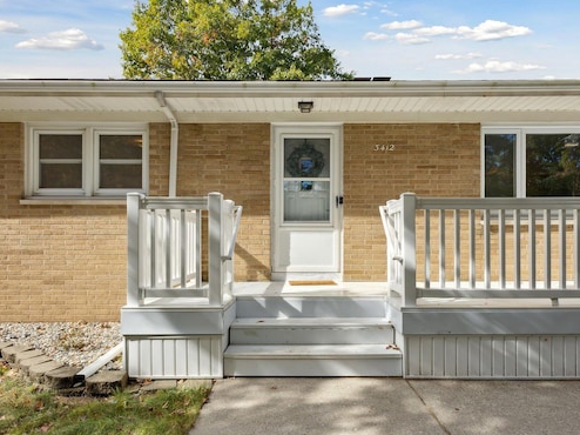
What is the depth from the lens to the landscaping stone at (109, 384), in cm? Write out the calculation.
Edge pixels: (85, 382), (127, 382)
Actual span across the view ≈ 33.6 cm
Apparent span = 127 − 85 = 42 px
Focal length ≈ 440 px
Depth = focal length × actual span / apparent span = 440 × 33.6 / 42 = 352.0 cm
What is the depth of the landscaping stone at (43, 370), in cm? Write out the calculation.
Edge pixels: (31, 380), (61, 362)
Actual span across the view ≈ 29.1 cm
Apparent span = √((61 − 31)² + (380 − 362)²) = 35 px
Depth = focal length × actual span / apparent span = 440 × 29.1 / 35 = 365.8 cm
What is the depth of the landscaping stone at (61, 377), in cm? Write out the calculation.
Edge pixels: (44, 376), (79, 370)
Actual span across the view ≈ 28.8 cm
Apparent span = √((79 − 44)² + (376 − 370)²) = 36 px
Depth = focal length × actual span / apparent span = 440 × 28.8 / 36 = 352.0 cm
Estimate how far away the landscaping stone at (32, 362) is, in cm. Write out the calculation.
Edge pixels: (20, 370), (48, 356)
Actual span across the view ≈ 28.0 cm
Apparent span = √((48 − 20)² + (370 − 356)²) = 31 px
Depth = focal length × actual span / apparent span = 440 × 28.0 / 31 = 397.4 cm
